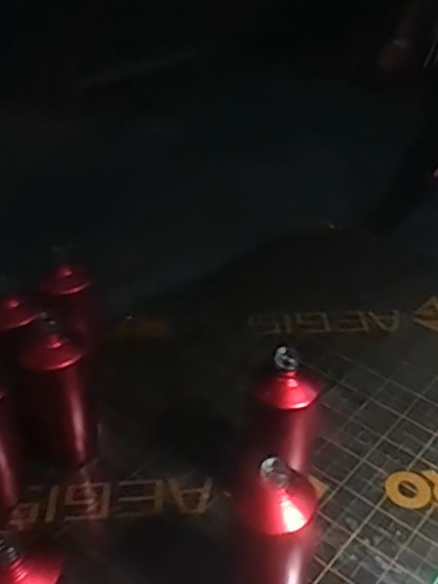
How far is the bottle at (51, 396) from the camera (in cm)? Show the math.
Endpoints: (48, 323), (66, 469)
Physical span: about 18.1 cm
Span in the image = sqrt((66 - 48)^2 + (469 - 323)^2) = 147 px
Focal length: about 680 px
Depth = focal length * physical span / span in the image = 680 * 18.1 / 147 = 83.7 cm
